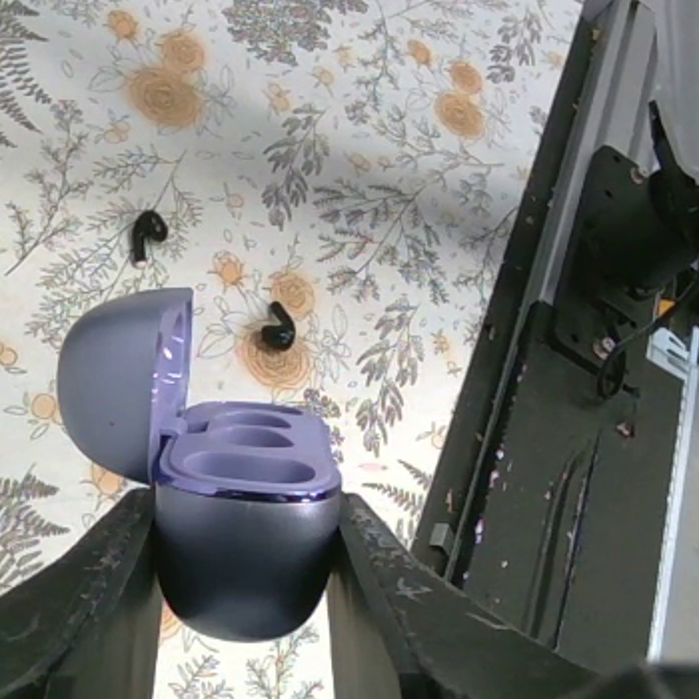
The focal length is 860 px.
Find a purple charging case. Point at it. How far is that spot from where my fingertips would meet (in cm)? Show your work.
Where the fingertips would meet: pixel (243, 512), depth: about 14.9 cm
Purple charging case: pixel (236, 466), depth: about 12.4 cm
Forward = object depth - fingertip depth = 12.4 - 14.9 = -2.5 cm
Right of the fingertips: about -0.1 cm
Down from the fingertips: about -1.0 cm
Total distance = sqrt(forward^2 + right^2 + down^2) = sqrt((-2.5)^2 + (-0.1)^2 + (-1.0)^2) = 2.7 cm
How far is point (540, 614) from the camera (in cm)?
46.0
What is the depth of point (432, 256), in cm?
53.7
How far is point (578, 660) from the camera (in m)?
0.455
